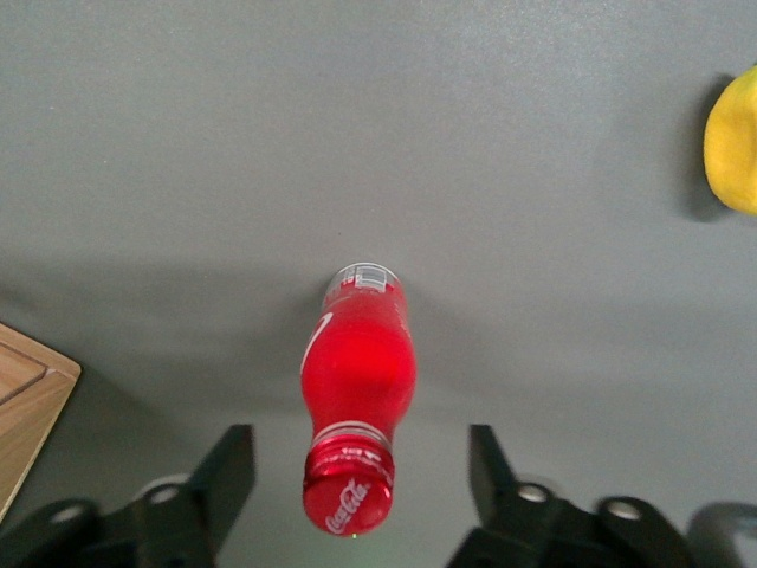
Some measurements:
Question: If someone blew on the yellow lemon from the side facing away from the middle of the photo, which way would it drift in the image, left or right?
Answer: left

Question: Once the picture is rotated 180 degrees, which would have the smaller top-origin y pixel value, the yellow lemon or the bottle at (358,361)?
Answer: the bottle

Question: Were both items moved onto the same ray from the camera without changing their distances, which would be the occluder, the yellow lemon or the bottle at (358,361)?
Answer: the bottle

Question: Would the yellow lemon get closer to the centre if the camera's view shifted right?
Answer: yes

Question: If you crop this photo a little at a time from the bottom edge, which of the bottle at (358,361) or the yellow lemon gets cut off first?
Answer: the bottle

